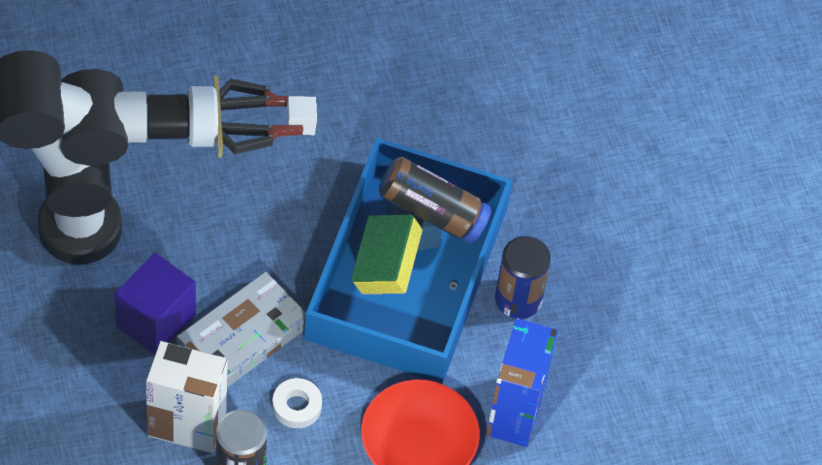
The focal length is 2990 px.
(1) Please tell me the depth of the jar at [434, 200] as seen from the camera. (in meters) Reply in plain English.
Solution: Maybe 4.08 metres.
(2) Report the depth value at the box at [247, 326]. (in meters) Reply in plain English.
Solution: The depth is 4.07 metres.
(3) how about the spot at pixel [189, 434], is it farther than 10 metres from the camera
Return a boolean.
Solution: false
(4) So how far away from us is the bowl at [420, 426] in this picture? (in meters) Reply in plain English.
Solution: About 4.04 metres.
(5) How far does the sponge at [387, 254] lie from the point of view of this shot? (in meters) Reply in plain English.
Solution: That's 4.06 metres.
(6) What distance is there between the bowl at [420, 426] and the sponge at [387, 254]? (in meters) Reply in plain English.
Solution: Somewhere around 0.24 metres.
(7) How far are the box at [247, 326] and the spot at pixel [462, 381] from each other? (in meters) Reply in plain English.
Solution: Roughly 0.30 metres in a straight line.
